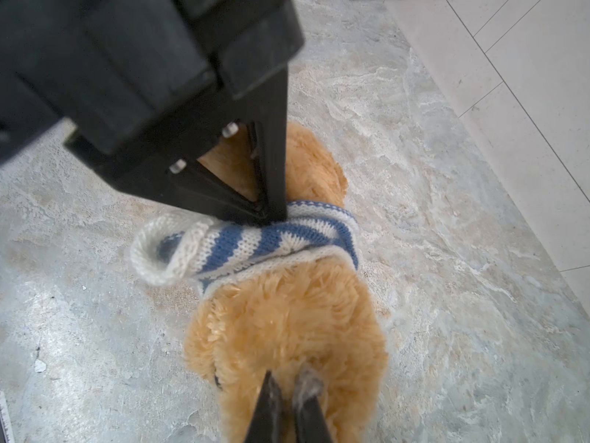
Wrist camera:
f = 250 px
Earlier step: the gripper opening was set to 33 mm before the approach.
Prompt: the depth at pixel [277, 132]? I need it in centimetres.
Response: Approx. 9.1 cm.

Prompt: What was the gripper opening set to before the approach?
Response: The gripper opening was set to 33 mm.

Prompt: How far off is the teddy bear at [285, 318] from the blue-and-white striped shirt at [246, 242]? I need it in centimetres.
Response: Approx. 3.4 cm.

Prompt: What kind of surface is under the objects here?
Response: It is a grey, mottled surface that looks like stone, with paler panels or tiles at the upper right.

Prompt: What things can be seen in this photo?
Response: A fluffy tan stuffed toy wearing a blue and white knitted item, and black gripper parts are in view.

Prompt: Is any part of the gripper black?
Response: Yes, the gripper has black parts.

